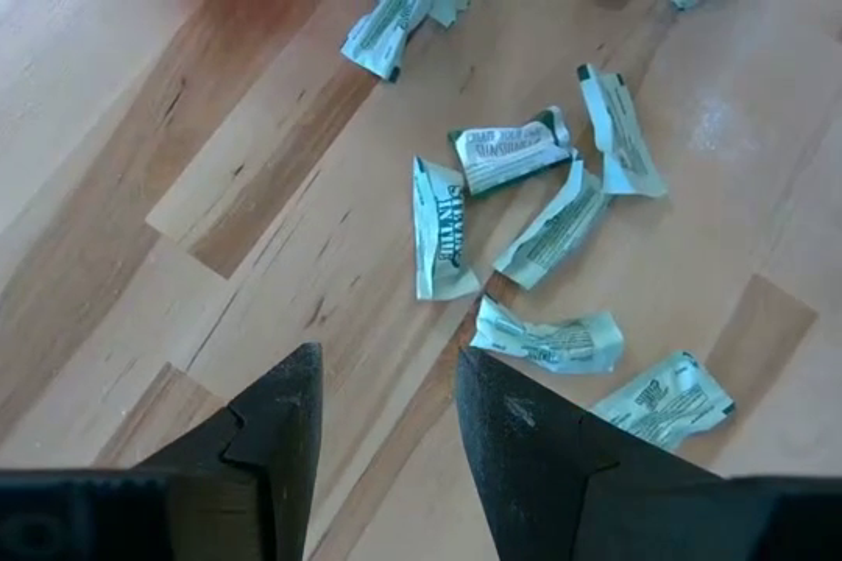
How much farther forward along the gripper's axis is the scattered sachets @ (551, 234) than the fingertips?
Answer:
0.110 metres
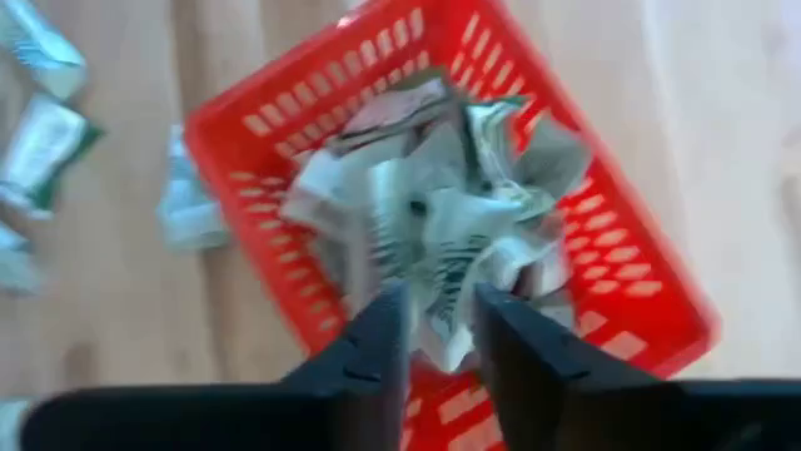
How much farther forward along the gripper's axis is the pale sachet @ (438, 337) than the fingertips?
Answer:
0.013 metres
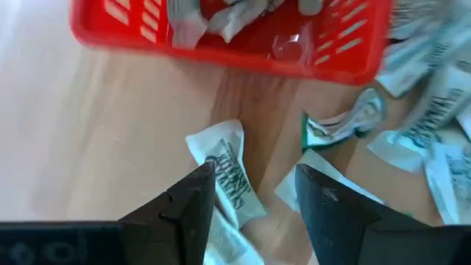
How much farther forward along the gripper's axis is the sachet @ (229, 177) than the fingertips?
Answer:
0.024 metres
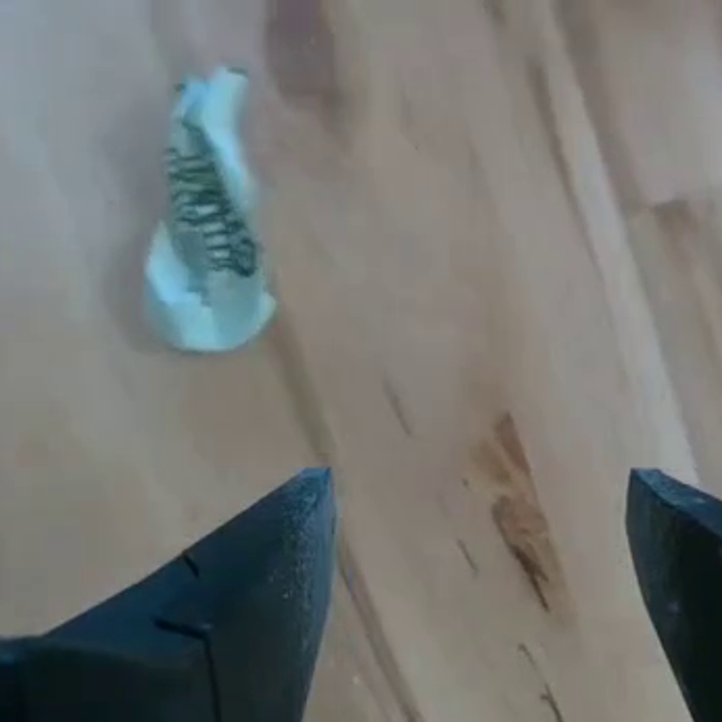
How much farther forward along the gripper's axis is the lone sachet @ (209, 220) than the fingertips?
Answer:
0.054 metres
